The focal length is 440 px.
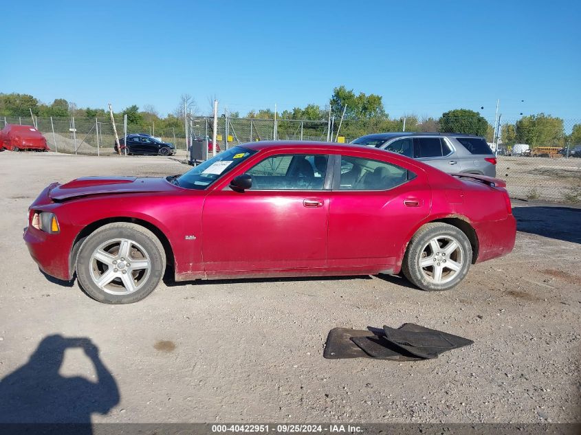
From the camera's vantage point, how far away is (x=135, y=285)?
4152 mm

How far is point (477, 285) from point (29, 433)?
14.8ft

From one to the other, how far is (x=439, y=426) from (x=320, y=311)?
1722 mm

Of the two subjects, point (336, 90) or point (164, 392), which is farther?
point (336, 90)

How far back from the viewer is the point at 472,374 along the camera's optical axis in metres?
3.19

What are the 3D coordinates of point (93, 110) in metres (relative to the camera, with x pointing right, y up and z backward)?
(-26.74, 14.49, -59.81)

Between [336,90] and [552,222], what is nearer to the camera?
[552,222]

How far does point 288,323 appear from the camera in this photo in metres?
3.91

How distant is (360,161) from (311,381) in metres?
2.44

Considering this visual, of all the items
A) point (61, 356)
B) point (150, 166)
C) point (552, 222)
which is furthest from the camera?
point (150, 166)

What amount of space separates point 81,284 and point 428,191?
3599mm

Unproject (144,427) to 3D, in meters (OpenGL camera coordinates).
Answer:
(-0.83, -1.19, -2.50)

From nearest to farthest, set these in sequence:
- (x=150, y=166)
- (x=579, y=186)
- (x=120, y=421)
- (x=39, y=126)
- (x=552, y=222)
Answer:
(x=120, y=421), (x=552, y=222), (x=579, y=186), (x=150, y=166), (x=39, y=126)

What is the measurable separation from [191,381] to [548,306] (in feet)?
12.0

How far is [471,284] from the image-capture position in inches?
202

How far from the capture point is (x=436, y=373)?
3.20m

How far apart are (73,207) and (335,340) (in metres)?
2.63

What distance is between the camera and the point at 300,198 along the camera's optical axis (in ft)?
14.2

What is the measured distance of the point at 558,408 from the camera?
110 inches

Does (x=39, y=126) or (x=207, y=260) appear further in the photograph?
(x=39, y=126)

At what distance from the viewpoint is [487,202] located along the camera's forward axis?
495 centimetres

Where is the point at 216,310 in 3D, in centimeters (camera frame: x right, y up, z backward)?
(-69, -87, -411)

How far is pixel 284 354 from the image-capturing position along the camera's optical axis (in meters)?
3.37
